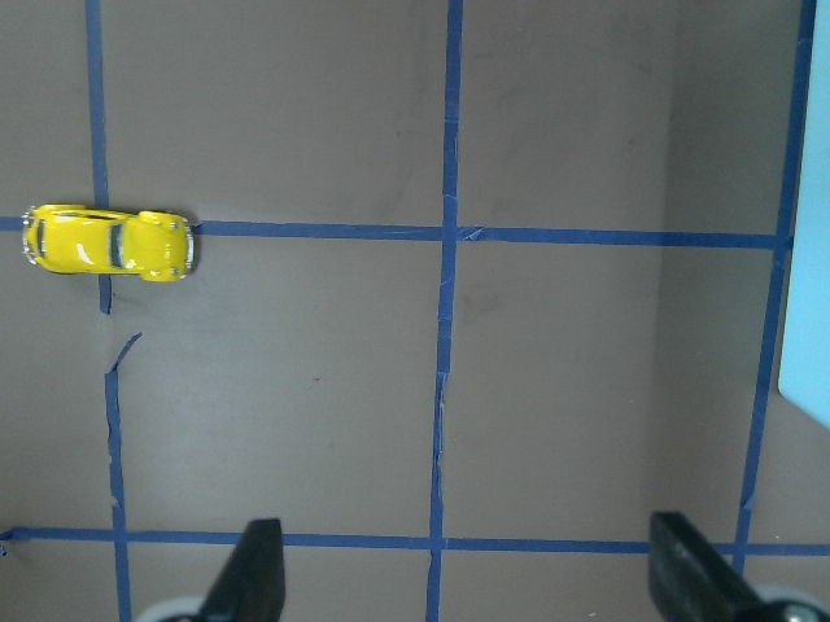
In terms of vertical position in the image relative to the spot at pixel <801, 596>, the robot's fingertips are further up.
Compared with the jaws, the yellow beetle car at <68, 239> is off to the left.
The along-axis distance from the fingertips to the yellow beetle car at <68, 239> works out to 25.0 cm.
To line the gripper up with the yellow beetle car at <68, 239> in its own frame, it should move 24.5 cm left and 7.9 cm up.
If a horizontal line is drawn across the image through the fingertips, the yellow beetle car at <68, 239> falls above it.
